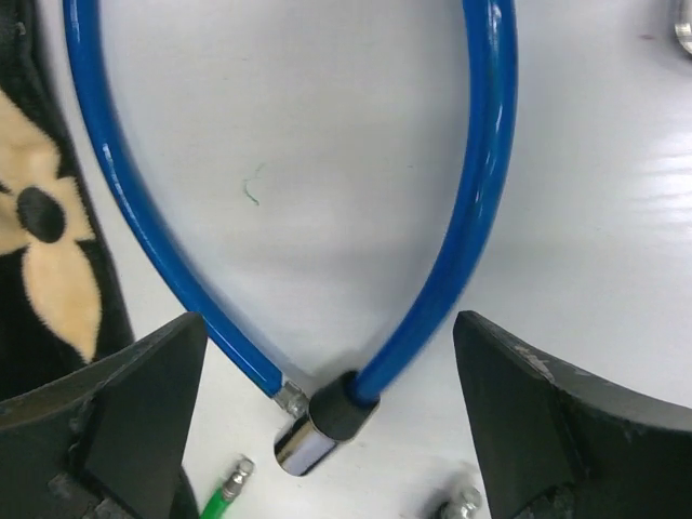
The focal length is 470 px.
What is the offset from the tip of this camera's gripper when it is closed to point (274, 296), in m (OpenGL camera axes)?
(-0.026, 0.003, -0.055)

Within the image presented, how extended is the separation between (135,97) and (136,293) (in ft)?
0.34

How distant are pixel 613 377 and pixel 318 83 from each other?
139mm

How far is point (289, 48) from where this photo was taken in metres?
0.16

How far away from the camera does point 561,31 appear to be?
0.12 m

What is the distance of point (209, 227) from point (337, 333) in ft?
0.24

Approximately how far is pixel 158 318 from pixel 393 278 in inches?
5.42

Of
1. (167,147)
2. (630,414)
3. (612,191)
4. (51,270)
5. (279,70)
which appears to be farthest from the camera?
(51,270)

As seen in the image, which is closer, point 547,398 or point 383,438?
point 547,398

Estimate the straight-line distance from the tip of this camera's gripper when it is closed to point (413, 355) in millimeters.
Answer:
39

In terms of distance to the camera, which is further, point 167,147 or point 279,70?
point 167,147

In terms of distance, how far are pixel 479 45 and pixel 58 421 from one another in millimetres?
127

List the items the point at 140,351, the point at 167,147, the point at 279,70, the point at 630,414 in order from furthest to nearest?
1. the point at 167,147
2. the point at 279,70
3. the point at 140,351
4. the point at 630,414

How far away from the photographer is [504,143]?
0.434 ft

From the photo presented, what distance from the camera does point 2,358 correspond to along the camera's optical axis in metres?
0.22

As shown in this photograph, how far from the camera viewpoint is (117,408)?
8.7cm

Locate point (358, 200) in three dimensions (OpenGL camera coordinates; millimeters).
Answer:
(4, 21, -168)

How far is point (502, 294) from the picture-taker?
0.523ft

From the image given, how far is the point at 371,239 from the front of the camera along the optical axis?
0.17m

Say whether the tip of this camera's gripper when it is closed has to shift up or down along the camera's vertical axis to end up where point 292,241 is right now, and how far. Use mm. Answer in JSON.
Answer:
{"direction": "up", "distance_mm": 26}

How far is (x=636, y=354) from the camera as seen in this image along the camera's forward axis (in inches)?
5.84

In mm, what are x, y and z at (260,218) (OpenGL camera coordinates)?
(-35, 17, -190)

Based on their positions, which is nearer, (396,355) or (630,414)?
(630,414)

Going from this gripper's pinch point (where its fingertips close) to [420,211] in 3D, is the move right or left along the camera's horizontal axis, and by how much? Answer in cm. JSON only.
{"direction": "right", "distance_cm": 3.0}

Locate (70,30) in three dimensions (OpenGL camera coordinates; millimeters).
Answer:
(-110, 91, -182)

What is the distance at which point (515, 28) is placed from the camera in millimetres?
124

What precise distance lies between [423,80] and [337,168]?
4.2 cm
